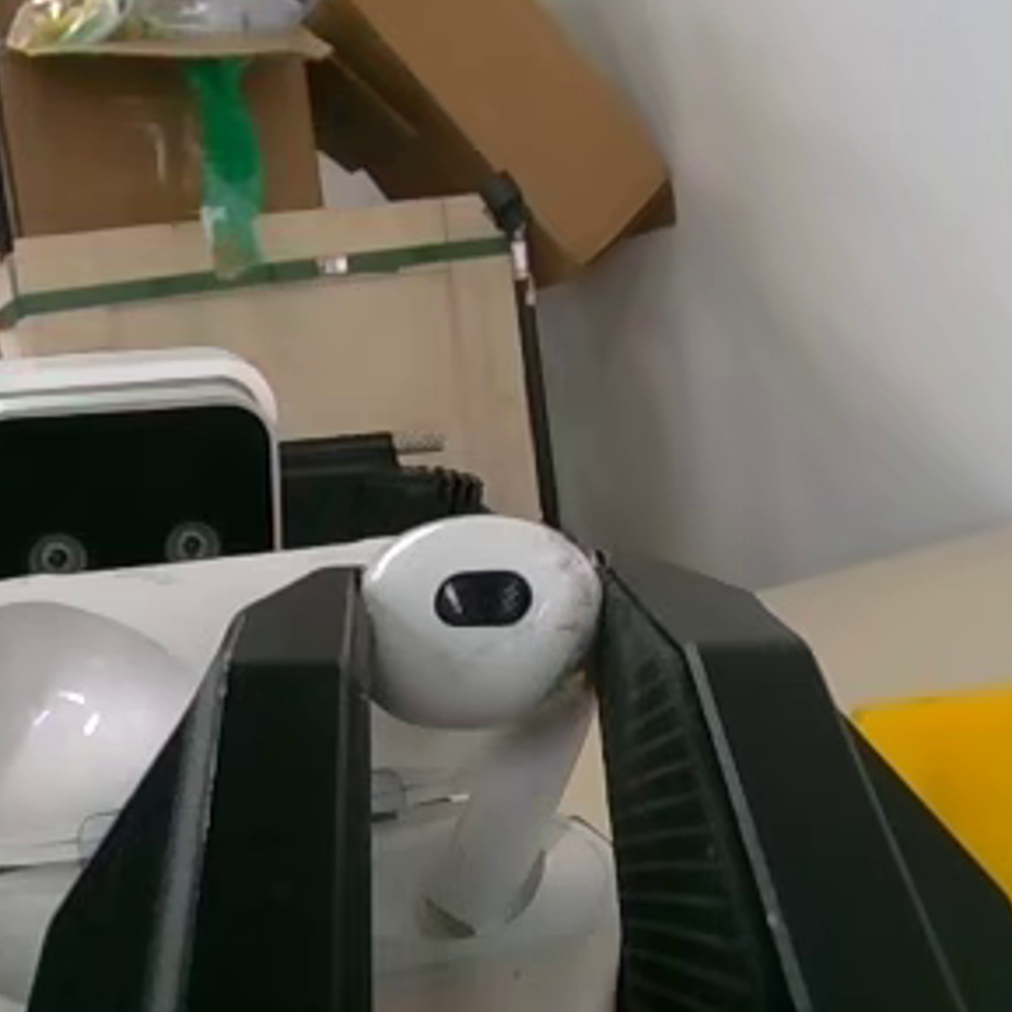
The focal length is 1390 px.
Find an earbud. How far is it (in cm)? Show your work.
Location: (477, 604)
Opposite edges: (483, 516), (483, 726)
Apparent span = 726 − 516 = 210 px
Real span ≈ 1.5 cm
Depth = focal length × real span / apparent span = 1390 × 1.5 / 210 = 9.9 cm
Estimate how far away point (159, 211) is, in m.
1.134
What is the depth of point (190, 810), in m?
0.068
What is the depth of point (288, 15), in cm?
114.1
